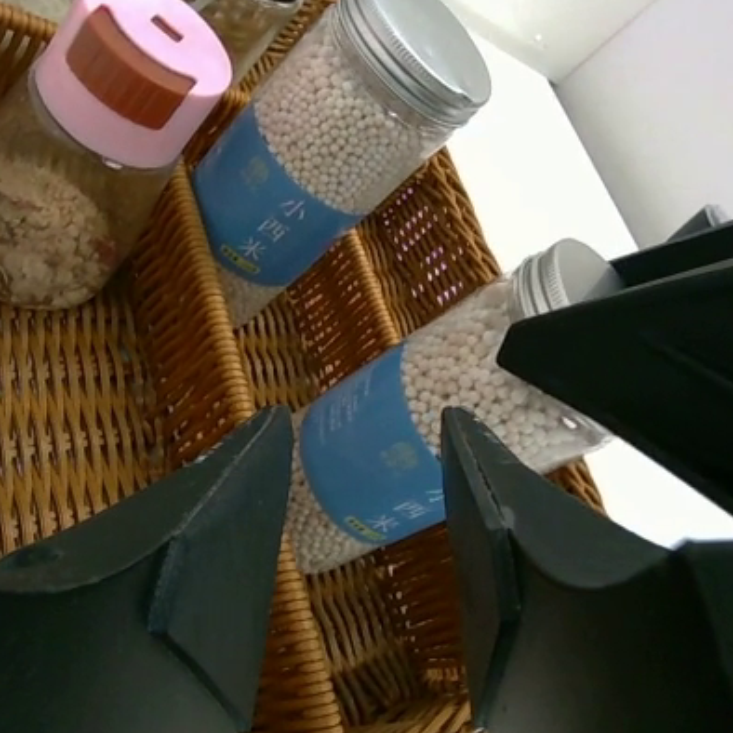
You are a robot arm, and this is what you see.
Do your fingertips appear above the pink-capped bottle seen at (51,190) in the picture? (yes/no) No.
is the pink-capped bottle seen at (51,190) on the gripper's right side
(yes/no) No
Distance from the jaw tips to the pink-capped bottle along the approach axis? 3.7 in from the fingertips.
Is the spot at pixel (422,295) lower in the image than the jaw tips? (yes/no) No.
